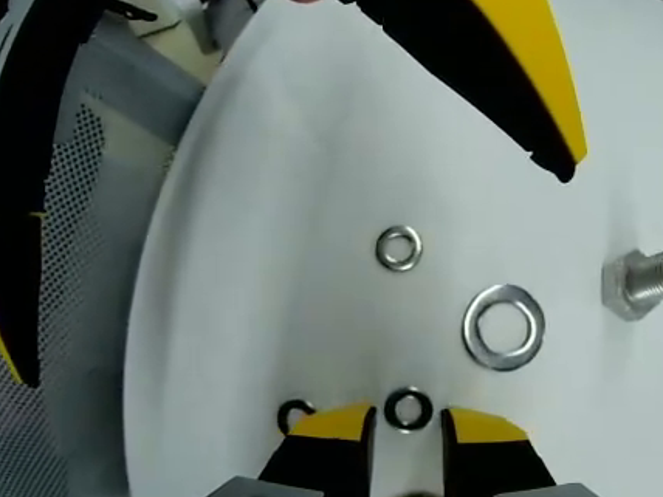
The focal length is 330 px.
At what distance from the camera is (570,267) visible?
0.378 feet

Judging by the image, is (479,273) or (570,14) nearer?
(479,273)

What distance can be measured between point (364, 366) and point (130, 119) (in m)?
0.198

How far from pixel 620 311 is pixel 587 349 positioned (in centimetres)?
2.3

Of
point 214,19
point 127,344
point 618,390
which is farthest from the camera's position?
point 214,19

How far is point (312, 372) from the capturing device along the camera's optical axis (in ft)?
0.422

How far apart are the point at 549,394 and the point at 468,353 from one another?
0.041 m

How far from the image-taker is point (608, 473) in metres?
0.084

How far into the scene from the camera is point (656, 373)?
0.294 ft

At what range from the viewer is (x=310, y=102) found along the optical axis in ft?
0.543

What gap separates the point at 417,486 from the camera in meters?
0.106

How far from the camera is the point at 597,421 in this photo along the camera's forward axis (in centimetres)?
9.4

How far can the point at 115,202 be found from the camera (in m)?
0.170

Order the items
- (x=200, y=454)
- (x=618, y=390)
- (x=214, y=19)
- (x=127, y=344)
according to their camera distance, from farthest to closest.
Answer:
(x=214, y=19) > (x=127, y=344) > (x=200, y=454) > (x=618, y=390)

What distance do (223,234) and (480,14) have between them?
0.142 m

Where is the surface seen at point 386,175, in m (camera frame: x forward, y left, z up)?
(0.144, -0.024, 0.033)

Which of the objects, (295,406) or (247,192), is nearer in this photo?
(295,406)

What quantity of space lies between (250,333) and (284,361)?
0.065 feet

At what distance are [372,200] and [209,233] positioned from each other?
0.081 m

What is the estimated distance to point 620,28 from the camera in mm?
144

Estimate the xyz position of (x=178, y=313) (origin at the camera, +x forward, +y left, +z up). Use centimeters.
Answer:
(15.0, 7.7, -3.1)

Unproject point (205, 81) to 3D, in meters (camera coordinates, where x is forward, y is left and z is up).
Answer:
(0.193, 0.091, 0.113)
